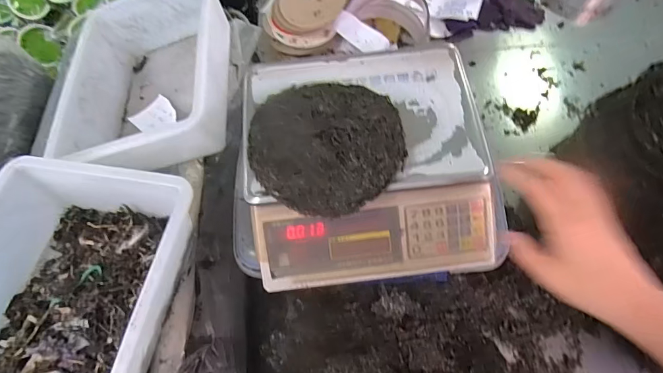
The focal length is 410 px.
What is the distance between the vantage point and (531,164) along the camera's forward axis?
39.8 centimetres

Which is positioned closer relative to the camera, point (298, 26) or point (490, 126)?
point (298, 26)

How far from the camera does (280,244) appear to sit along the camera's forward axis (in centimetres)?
54.0

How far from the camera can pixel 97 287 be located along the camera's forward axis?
545 millimetres

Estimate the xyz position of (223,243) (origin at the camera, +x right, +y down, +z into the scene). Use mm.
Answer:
(-171, 90, 644)

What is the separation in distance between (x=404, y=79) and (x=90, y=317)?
53.0 cm

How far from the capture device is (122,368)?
0.425m

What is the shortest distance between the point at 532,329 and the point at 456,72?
0.448m

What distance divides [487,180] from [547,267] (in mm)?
185

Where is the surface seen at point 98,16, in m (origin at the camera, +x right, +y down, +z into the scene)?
(-0.437, -0.319, 0.763)

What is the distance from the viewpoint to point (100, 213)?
618mm

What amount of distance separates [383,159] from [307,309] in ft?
1.018

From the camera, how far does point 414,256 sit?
55.6cm

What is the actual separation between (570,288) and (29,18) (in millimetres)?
1862

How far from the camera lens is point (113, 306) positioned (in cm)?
53.3

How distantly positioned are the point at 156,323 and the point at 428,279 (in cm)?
39.4

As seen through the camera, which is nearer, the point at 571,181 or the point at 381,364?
the point at 571,181

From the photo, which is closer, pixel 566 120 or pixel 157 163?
pixel 157 163

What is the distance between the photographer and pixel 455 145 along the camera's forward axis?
0.538m

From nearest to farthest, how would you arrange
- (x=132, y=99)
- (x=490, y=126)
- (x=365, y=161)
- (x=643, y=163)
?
(x=365, y=161) → (x=643, y=163) → (x=132, y=99) → (x=490, y=126)

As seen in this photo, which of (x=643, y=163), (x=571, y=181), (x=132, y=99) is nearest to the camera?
(x=571, y=181)

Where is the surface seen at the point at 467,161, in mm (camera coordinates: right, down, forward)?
(177, -33, 529)

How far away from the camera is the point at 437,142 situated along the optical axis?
54.2cm
